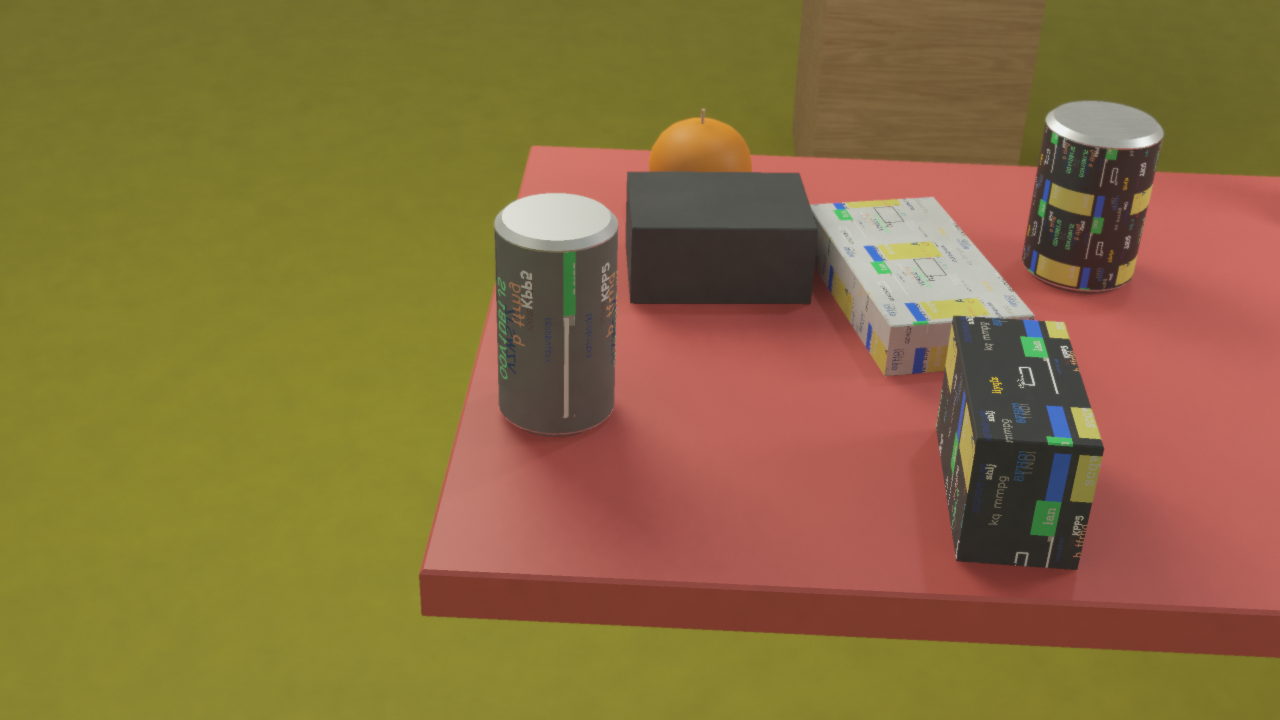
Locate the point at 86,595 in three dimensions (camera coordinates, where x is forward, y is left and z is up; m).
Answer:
(1.826, 0.662, -0.282)

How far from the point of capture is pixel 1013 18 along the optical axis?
246.0cm

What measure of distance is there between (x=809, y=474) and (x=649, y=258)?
208mm

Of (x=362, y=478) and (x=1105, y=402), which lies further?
(x=362, y=478)

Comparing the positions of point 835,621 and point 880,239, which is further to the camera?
point 880,239

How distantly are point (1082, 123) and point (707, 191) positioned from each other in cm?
24.4

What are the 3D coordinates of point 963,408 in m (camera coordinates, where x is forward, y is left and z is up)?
(0.773, -0.164, -0.025)

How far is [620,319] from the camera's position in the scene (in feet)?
3.176

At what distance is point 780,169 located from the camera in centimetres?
117.7

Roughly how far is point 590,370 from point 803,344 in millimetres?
173

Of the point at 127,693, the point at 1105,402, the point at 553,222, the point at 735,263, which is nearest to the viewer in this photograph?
the point at 553,222

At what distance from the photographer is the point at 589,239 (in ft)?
2.606

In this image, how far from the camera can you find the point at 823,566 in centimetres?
75.9

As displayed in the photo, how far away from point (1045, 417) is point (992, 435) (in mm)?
34

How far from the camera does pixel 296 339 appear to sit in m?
2.356

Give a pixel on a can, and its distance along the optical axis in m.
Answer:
(556,313), 0.807 m

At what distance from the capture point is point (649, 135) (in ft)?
10.142

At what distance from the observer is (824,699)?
1708 millimetres
